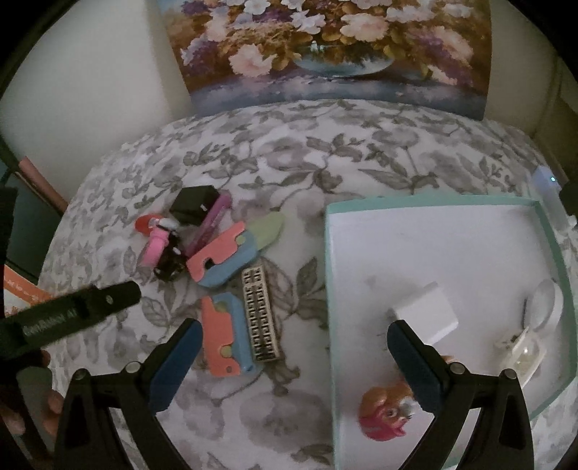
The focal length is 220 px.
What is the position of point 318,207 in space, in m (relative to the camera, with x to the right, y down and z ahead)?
(0.026, -0.047, 0.218)

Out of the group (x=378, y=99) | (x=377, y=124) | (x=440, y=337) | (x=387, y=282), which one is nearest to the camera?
(x=440, y=337)

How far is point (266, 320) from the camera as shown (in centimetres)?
16.8

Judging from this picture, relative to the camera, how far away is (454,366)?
61 millimetres

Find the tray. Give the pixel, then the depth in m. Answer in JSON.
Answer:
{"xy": [331, 275], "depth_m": 0.165}

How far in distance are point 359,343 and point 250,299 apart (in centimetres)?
9.4

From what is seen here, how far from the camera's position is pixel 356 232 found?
194 millimetres

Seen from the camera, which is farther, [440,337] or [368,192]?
[368,192]

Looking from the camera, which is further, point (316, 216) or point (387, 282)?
point (316, 216)

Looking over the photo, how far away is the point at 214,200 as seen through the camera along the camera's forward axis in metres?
0.23

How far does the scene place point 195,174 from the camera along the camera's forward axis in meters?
0.29

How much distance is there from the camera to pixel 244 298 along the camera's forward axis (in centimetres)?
19.3

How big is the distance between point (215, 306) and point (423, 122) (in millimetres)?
377

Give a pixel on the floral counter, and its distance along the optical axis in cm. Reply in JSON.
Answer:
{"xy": [361, 152], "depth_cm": 24.4}

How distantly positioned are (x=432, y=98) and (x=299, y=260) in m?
0.38

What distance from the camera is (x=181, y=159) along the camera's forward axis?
318mm

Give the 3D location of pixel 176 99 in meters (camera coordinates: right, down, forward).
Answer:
(-0.287, -0.384, 0.394)

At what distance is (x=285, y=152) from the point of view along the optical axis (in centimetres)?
26.6

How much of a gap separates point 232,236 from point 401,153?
22.3cm
